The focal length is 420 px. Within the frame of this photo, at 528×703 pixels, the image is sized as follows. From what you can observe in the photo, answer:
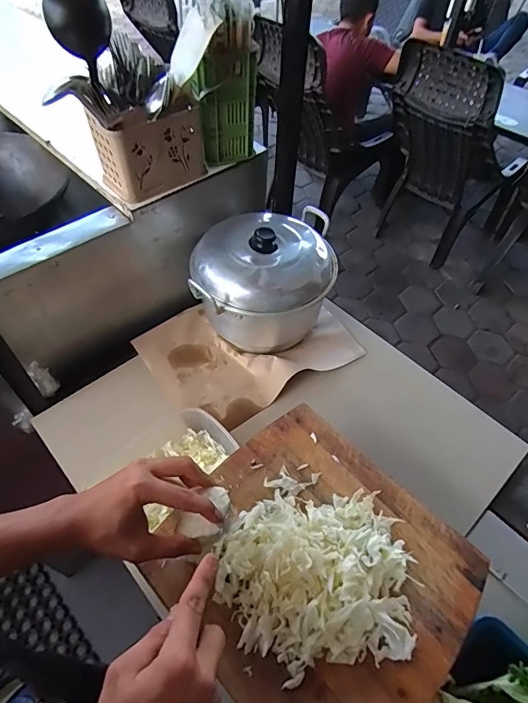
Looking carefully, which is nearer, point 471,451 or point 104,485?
point 104,485

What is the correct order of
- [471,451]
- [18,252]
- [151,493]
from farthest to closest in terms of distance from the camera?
[471,451]
[18,252]
[151,493]

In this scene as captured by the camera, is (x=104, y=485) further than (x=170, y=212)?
No

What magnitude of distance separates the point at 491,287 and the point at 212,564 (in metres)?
2.36

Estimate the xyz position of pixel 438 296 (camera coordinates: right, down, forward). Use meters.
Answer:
(0.922, -0.290, 2.247)

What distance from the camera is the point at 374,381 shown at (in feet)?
2.60

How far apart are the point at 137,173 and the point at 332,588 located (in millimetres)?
618

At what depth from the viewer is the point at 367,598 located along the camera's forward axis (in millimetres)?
418

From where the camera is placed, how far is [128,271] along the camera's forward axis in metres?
0.75

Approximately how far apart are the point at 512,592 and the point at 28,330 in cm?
80.9

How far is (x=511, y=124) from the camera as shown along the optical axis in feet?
7.47

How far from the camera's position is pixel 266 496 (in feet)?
1.65

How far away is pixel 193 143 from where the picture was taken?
68.3cm

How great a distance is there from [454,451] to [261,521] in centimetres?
40.6

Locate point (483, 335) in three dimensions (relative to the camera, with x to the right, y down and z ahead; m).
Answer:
(1.075, -0.077, 2.078)

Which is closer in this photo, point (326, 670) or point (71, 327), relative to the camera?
point (326, 670)

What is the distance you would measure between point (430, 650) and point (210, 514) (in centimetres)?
25.4

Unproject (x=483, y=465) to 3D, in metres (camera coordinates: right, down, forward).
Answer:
(0.355, 0.185, 0.686)

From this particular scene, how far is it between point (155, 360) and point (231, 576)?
438 mm

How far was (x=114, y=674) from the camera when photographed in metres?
0.29

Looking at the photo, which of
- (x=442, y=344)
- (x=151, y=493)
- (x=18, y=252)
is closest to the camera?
(x=151, y=493)

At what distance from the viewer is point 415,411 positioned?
0.76 metres

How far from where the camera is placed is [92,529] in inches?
14.79
